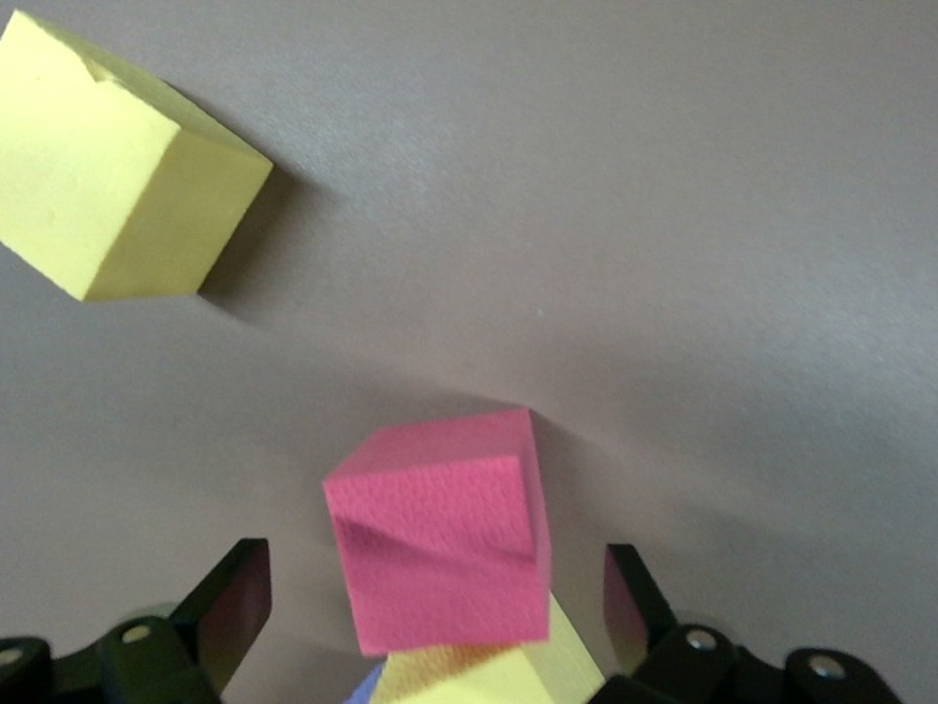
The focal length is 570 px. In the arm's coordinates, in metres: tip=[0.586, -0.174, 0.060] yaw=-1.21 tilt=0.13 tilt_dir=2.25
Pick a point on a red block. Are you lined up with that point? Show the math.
Red block: pixel (437, 550)
Where the gripper would land: (441, 563)
Error right in the image ~ 0.000 m
Error up in the image ~ 0.004 m
Image right, in the arm's axes = (cos(yaw), sin(yaw)) = (cos(-1.21), sin(-1.21)) = (0.353, -0.936)
Image up, in the arm's axes = (-sin(yaw), cos(yaw)) = (0.936, 0.353)
Move = error right * image right + error up * image up = 0.000 * (0.353, -0.936) + 0.004 * (0.936, 0.353) = (0.004, 0.001) m
New position = tip + move = (0.586, -0.174) + (0.004, 0.001) = (0.590, -0.173) m
Distance to move = sqrt(0.004**2 + 0.001**2) = 0.004 m
Lined up (within 0.02 m)? 0.004 < 0.02, so yes
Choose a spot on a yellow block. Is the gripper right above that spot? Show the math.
Yellow block: pixel (491, 678)
Where the gripper would land: (441, 563)
Error right in the image ~ 0.015 m
Error up in the image ~ -0.040 m
Image right, in the arm's axes = (cos(yaw), sin(yaw)) = (cos(-1.21), sin(-1.21)) = (0.353, -0.936)
Image up, in the arm's axes = (-sin(yaw), cos(yaw)) = (0.936, 0.353)
Move = error right * image right + error up * image up = 0.015 * (0.353, -0.936) + (-0.040) * (0.936, 0.353) = (-0.032, -0.028) m
New position = tip + move = (0.586, -0.174) + (-0.032, -0.028) = (0.554, -0.202) m
Distance to move = sqrt((-0.032)**2 + (-0.028)**2) = 0.043 m
Lined up (within 0.02 m)? 0.043 >= 0.02, so no
